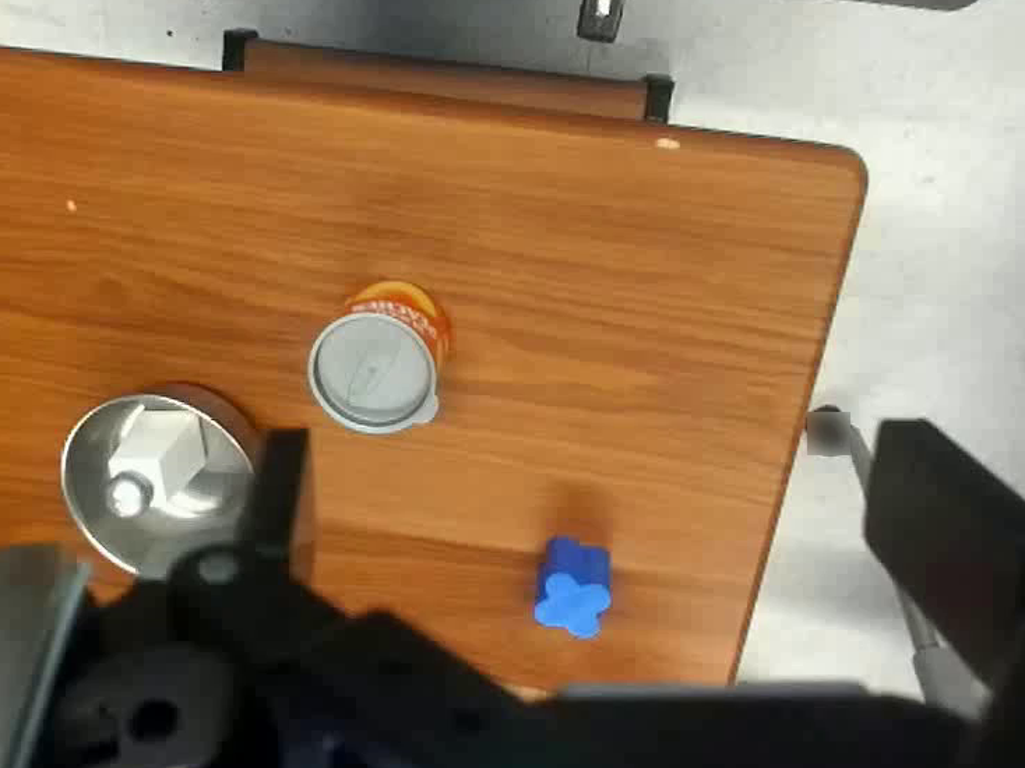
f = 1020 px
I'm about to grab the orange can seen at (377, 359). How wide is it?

approx. 0.07 m

